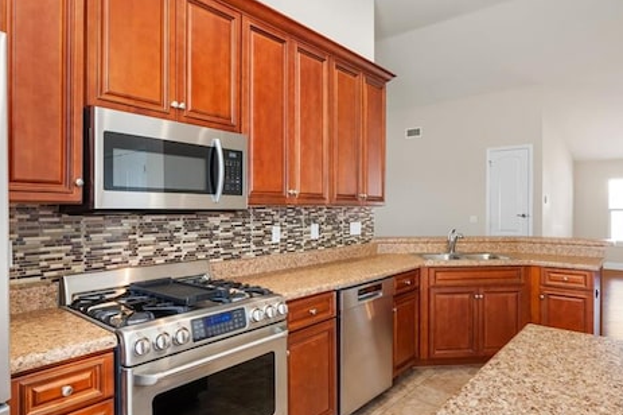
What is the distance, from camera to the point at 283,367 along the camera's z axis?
196 centimetres

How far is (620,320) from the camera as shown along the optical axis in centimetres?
498

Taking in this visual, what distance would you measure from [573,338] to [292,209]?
6.48 ft

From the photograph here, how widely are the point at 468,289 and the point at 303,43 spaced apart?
227 cm

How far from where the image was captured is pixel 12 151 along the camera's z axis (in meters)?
1.45

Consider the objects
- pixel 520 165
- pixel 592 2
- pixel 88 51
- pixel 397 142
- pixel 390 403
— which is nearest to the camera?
pixel 88 51

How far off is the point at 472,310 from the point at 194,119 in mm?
2604

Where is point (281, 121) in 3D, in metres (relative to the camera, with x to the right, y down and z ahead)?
(-0.18, -0.52, 2.47)

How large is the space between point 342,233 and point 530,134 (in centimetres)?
414

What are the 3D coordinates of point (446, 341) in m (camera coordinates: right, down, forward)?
(1.09, 1.08, 3.26)

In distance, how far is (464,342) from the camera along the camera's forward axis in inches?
129

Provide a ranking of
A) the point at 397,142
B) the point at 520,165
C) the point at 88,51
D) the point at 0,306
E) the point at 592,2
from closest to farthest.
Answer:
the point at 0,306
the point at 88,51
the point at 592,2
the point at 520,165
the point at 397,142

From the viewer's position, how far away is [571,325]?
312cm

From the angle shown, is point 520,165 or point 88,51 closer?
point 88,51

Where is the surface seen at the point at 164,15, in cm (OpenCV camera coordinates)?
(-68, -89, 190)

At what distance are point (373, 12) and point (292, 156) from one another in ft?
6.17

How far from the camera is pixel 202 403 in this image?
1642mm

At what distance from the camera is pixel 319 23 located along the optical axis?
316 cm

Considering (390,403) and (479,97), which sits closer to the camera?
(390,403)

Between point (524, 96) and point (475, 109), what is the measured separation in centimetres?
73

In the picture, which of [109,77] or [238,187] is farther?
[238,187]

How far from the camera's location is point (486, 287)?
3264 mm

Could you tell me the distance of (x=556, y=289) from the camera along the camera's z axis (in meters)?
3.19
